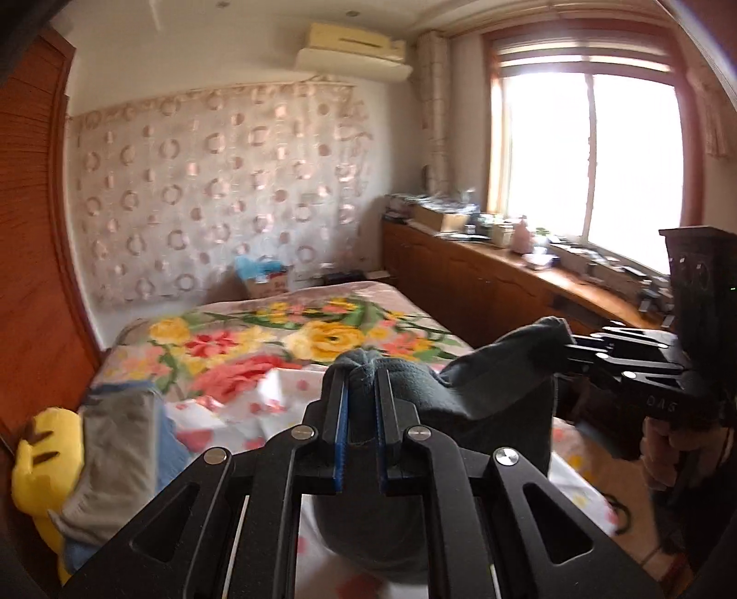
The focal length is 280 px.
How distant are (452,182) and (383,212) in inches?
24.63

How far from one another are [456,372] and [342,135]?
213.5cm

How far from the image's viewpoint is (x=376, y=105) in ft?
5.98

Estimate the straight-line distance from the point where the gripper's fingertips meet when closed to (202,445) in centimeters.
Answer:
37.0

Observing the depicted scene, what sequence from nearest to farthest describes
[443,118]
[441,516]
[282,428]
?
1. [441,516]
2. [282,428]
3. [443,118]

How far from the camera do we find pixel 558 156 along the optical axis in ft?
4.15

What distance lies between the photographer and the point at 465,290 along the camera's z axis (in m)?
1.64

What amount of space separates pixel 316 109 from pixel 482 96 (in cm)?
119.8

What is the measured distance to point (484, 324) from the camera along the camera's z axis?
1542mm

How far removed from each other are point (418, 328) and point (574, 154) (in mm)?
1447

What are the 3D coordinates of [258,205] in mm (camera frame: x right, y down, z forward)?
(-719, -732, 1808)

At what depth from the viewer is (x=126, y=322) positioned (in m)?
1.60

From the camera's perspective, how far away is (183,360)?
0.93 metres

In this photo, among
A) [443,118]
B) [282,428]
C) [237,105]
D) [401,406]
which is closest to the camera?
[401,406]

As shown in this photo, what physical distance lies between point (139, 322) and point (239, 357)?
66.2 cm

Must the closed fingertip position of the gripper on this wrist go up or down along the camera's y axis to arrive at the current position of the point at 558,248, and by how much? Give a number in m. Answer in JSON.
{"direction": "up", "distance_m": 0.398}

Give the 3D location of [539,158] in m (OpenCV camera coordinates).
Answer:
(1.161, -0.992, 1.401)

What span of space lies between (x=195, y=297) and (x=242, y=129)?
1229 millimetres

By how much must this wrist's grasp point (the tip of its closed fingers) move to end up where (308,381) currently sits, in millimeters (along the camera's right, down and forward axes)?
(-152, 169, 660)

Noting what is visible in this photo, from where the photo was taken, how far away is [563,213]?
136.2cm

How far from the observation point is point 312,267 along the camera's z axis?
84.59 inches

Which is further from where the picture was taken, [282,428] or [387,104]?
[387,104]

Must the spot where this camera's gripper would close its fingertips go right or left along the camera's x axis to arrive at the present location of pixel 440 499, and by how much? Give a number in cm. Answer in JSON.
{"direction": "right", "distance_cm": 1.7}

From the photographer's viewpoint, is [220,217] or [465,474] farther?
[220,217]

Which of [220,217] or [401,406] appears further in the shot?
[220,217]

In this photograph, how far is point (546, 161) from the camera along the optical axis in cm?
135.5

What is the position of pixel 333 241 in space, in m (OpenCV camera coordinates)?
(-0.217, -0.531, 2.135)
